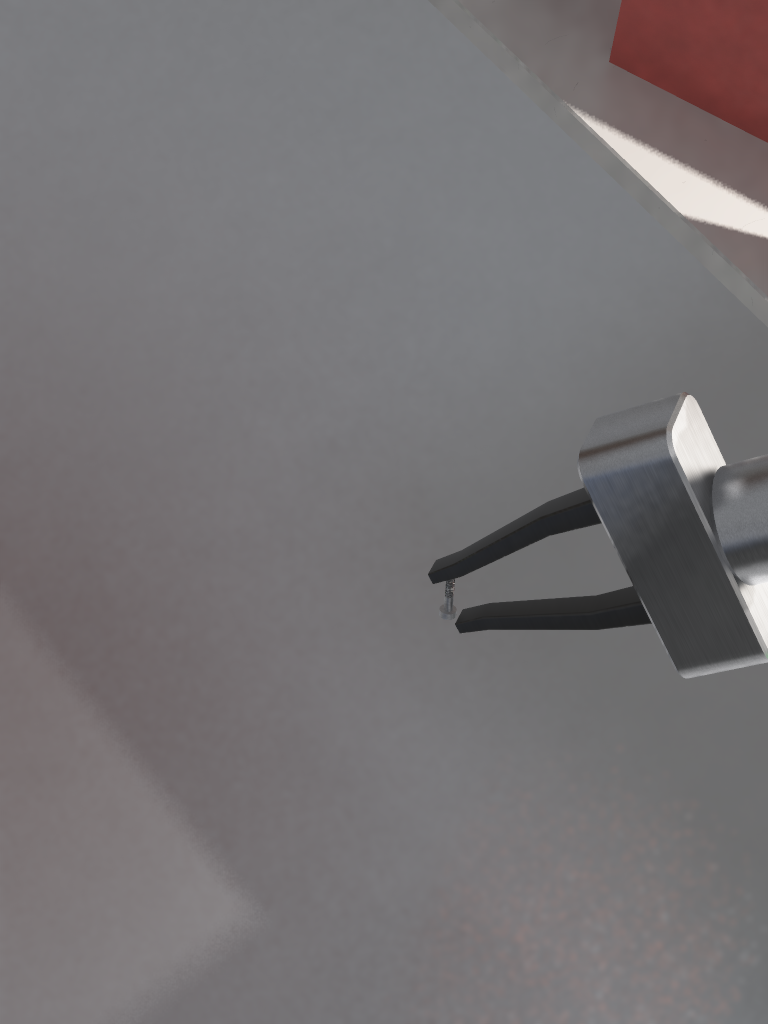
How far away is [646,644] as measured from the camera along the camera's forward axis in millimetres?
1885

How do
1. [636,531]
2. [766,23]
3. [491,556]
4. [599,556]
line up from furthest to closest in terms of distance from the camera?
[599,556], [766,23], [491,556], [636,531]

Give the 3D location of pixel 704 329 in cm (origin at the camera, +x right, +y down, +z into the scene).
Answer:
(36.4, -20.7, 204.4)

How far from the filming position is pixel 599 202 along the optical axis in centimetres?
211.3

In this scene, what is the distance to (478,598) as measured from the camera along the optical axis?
6.243 ft

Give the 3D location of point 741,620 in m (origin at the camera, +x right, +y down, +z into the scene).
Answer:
(0.177, 0.054, 0.893)

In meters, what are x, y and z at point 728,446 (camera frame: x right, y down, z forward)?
(0.380, -0.072, 1.983)

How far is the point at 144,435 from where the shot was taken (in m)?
1.975

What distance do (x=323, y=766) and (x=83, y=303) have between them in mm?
609

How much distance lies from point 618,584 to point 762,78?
728 mm

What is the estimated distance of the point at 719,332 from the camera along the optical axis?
6.703ft

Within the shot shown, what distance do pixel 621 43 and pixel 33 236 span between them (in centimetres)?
93.1

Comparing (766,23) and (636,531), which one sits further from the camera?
(766,23)

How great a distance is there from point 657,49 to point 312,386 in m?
0.753

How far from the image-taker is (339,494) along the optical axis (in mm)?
1950

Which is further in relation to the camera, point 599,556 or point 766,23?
point 599,556

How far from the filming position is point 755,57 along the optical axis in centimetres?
128.4

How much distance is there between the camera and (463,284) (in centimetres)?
206.3

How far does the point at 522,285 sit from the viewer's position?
2.064m

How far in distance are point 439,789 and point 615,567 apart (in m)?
0.310

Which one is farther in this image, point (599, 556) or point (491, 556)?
point (599, 556)

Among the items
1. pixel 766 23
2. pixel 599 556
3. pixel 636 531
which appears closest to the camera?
pixel 636 531

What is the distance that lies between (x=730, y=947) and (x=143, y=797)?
598 mm
